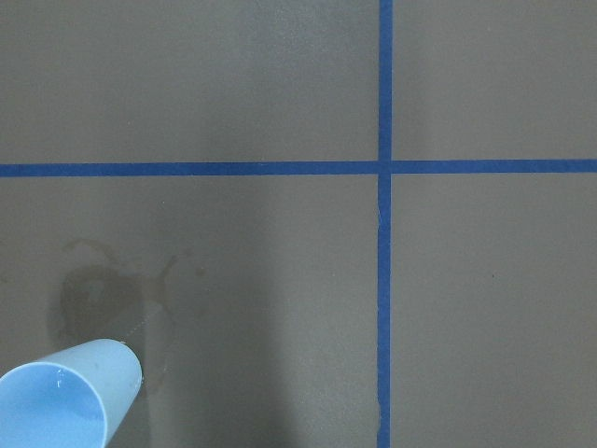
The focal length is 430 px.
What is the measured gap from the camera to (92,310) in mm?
338

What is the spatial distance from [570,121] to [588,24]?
0.074m

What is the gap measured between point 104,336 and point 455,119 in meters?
0.320

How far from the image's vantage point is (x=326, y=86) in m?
0.327

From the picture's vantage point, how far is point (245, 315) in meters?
0.336

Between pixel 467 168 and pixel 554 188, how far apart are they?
0.223 ft

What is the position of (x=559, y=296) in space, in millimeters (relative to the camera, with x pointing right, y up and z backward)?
(201, -57, -332)

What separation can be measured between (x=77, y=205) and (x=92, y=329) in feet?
0.322

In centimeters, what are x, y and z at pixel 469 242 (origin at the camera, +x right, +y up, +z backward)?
(13.1, -1.5, -33.1)

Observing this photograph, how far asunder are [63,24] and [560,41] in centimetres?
37.7

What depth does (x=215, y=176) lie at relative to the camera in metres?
0.332

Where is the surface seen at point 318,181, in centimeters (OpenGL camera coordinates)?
(1.5, 3.1, -33.1)

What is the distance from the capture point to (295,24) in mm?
326

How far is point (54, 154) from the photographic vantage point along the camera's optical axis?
1.092ft

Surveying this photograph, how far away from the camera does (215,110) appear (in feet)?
1.081

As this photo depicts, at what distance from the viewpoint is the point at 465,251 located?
33.1 centimetres

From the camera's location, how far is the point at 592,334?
0.333 metres

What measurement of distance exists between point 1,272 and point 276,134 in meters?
0.242
